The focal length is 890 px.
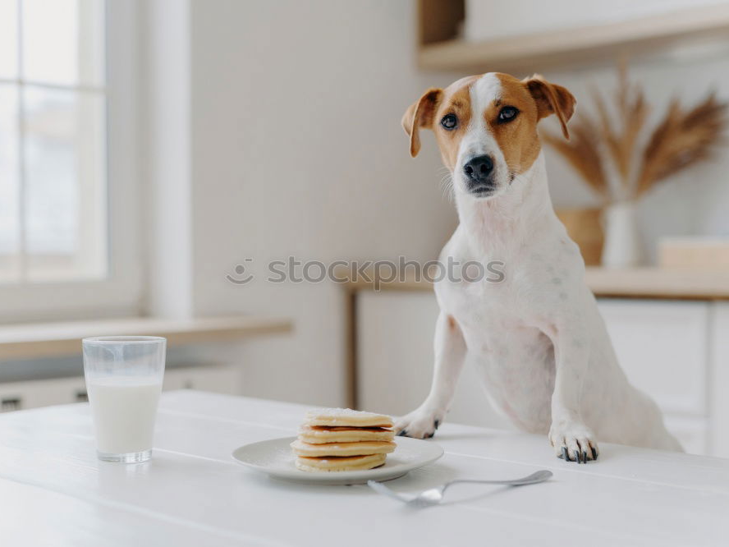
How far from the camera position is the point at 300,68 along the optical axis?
2567mm

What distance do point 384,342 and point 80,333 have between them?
3.09ft

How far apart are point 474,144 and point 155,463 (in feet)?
1.78

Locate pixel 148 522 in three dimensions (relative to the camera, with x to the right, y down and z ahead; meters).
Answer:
(-0.17, 0.20, 0.71)

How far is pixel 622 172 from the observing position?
2566 millimetres

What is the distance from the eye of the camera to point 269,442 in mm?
937

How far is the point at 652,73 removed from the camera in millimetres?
2751

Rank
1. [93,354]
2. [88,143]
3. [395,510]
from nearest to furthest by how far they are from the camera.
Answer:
[395,510] < [93,354] < [88,143]

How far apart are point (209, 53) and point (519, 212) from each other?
1.46 m

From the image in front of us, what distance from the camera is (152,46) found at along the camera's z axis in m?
2.43

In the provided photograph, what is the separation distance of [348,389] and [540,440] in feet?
5.64

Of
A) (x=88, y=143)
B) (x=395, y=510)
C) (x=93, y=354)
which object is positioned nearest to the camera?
(x=395, y=510)

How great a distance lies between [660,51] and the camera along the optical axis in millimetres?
2587

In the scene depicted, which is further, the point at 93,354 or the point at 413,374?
the point at 413,374

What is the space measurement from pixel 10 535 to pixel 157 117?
1871 mm

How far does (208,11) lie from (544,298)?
1570mm

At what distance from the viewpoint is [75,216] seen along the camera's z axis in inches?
92.2

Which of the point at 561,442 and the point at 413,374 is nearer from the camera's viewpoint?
the point at 561,442

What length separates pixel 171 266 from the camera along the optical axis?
240 centimetres

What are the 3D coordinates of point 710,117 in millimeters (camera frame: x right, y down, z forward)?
(976, -441, 2521)

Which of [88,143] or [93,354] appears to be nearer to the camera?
[93,354]

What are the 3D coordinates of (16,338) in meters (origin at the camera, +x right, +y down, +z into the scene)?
(-0.74, 0.14, 1.90)

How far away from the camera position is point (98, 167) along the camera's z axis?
2385 millimetres
